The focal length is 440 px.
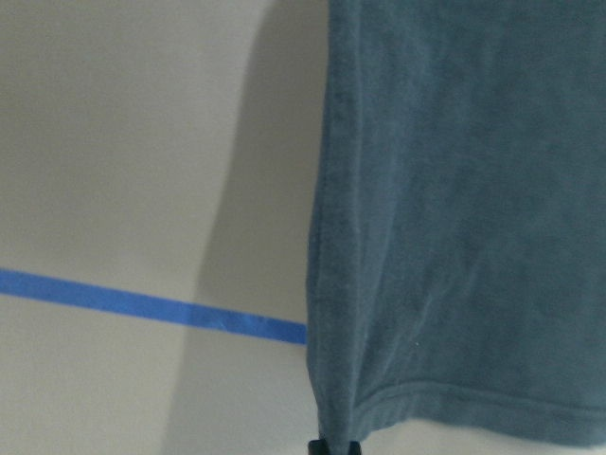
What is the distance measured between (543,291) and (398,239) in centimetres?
9.9

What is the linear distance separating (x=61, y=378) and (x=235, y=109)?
0.446ft

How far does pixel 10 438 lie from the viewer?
185 mm

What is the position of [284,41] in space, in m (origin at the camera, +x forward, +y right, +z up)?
(0.186, -0.008, 0.080)

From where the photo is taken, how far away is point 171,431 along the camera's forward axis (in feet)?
0.669

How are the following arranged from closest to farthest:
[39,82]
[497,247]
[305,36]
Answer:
[39,82] → [305,36] → [497,247]

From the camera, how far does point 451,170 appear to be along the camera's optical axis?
23.3 centimetres

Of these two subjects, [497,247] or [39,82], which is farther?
[497,247]

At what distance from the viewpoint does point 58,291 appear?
179mm

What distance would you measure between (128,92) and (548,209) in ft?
0.725

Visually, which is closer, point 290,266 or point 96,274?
point 96,274

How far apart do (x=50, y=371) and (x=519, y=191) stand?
0.804 feet

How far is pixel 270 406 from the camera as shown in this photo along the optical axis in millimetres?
215

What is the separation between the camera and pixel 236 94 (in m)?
0.185

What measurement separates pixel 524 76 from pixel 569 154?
1.99 inches

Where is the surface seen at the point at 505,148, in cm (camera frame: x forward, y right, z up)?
(23.7, 10.9, 4.4)

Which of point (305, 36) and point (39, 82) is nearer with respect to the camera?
point (39, 82)

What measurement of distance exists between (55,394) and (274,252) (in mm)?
111

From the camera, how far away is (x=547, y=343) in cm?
25.5

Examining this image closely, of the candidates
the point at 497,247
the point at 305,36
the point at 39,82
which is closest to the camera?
the point at 39,82

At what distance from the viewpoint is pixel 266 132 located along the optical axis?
191mm

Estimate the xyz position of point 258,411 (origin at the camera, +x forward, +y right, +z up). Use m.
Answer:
(0.214, -0.022, -0.088)

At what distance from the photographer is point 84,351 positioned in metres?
0.187
